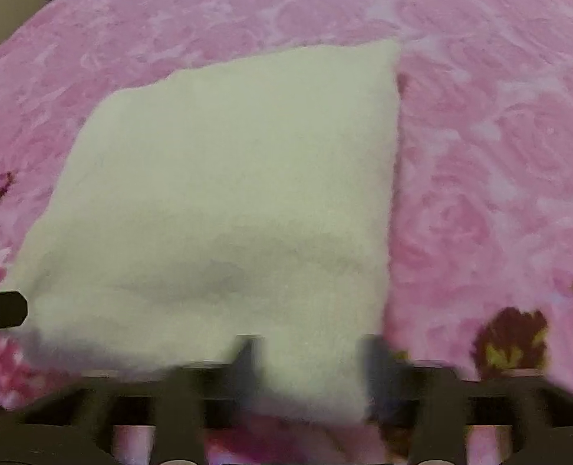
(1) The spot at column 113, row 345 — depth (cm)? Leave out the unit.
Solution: 21.6
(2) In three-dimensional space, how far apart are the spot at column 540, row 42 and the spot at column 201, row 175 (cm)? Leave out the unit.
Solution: 41.0
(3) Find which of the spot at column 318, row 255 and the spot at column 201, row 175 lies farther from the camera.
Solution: spot at column 201, row 175
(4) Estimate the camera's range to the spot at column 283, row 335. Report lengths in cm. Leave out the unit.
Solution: 19.6
